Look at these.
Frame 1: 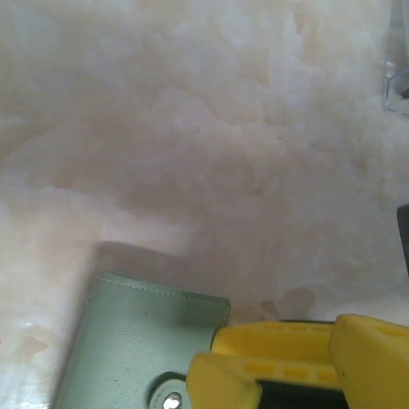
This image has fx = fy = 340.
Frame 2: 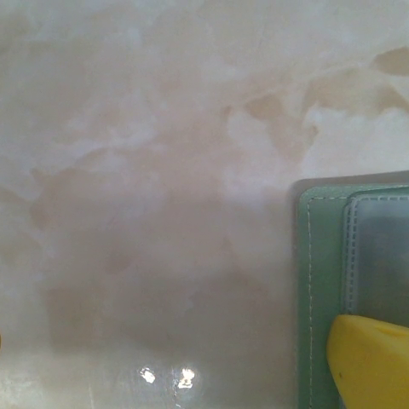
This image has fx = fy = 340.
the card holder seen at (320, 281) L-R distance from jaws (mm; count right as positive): 45
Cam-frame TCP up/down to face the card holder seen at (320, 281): up
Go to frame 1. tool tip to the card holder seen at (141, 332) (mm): 66
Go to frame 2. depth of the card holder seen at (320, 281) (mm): 95
